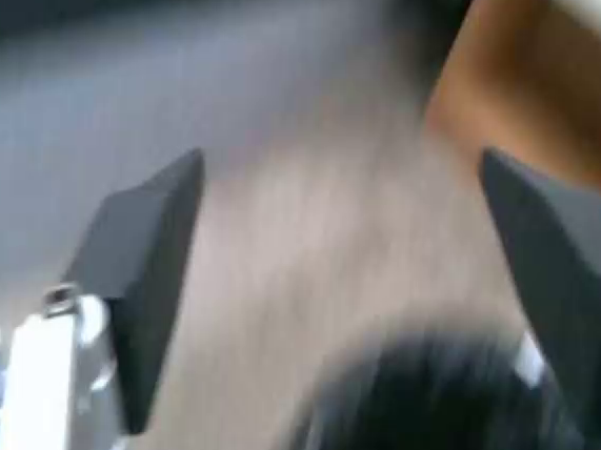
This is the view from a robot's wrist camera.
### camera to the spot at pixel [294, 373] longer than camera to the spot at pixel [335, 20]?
no

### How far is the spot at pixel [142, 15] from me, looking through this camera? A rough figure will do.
It's roughly 18 inches from the lens.

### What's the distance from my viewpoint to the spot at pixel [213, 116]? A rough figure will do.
I'd estimate 24 inches.

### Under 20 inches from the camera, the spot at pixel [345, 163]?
no

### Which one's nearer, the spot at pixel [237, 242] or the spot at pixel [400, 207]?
Pretty sure it's the spot at pixel [237, 242].

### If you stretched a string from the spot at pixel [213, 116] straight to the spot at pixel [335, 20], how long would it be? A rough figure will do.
The distance is about 9 inches.

